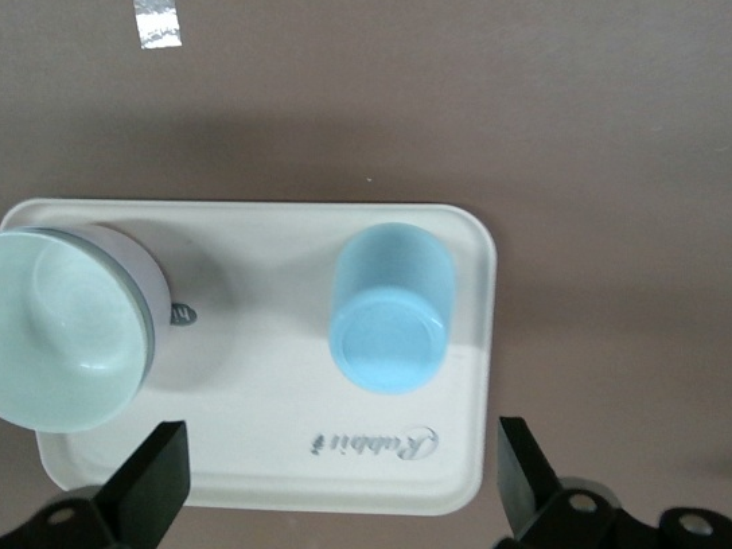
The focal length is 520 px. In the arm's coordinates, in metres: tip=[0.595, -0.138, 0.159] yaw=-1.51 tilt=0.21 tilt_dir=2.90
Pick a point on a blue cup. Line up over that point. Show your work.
Blue cup: at (392, 320)
Going straight down, the gripper lands at: (366, 318)
Error right in the image ≈ 0.011 m
Error up in the image ≈ -0.002 m
Image right, in the arm's axes = (cos(yaw), sin(yaw)) = (cos(-1.51), sin(-1.51)) = (0.061, -0.998)
Image up, in the arm's axes = (-sin(yaw), cos(yaw)) = (0.998, 0.061)
Move = error right · image right + error up · image up = 0.011 · (0.061, -0.998) + (-0.002) · (0.998, 0.061) = (-0.001, -0.011) m
Goal = tip + move = (0.595, -0.138) + (-0.001, -0.011) = (0.594, -0.149) m
Length of the move = √((-0.001)² + (-0.011)²) = 0.011 m
Lined up before moving (within 0.02 m)? 0.011 < 0.02, so yes
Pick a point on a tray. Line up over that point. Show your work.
Tray: at (254, 421)
Going straight down, the gripper lands at: (366, 318)
Error right in the image ≈ -0.086 m
Error up in the image ≈ -0.119 m
Image right, in the arm's axes = (cos(yaw), sin(yaw)) = (cos(-1.51), sin(-1.51)) = (0.061, -0.998)
Image up, in the arm's axes = (-sin(yaw), cos(yaw)) = (0.998, 0.061)
Move = error right · image right + error up · image up = -0.086 · (0.061, -0.998) + (-0.119) · (0.998, 0.061) = (-0.124, 0.079) m
Goal = tip + move = (0.595, -0.138) + (-0.124, 0.079) = (0.471, -0.059) m
Length of the move = √((-0.124)² + 0.079²) = 0.147 m
Lined up before moving (within 0.02 m)? 0.147 ≥ 0.02, so no
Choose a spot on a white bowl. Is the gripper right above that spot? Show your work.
White bowl: at (45, 327)
Going straight down, the gripper lands at: (366, 318)
Error right in the image ≈ -0.200 m
Error up in the image ≈ -0.035 m
Image right, in the arm's axes = (cos(yaw), sin(yaw)) = (cos(-1.51), sin(-1.51)) = (0.061, -0.998)
Image up, in the arm's axes = (-sin(yaw), cos(yaw)) = (0.998, 0.061)
Move = error right · image right + error up · image up = -0.200 · (0.061, -0.998) + (-0.035) · (0.998, 0.061) = (-0.047, 0.197) m
Goal = tip + move = (0.595, -0.138) + (-0.047, 0.197) = (0.548, 0.059) m
Length of the move = √((-0.047)² + 0.197²) = 0.203 m
Lined up (within 0.02 m)? 0.203 ≥ 0.02, so no
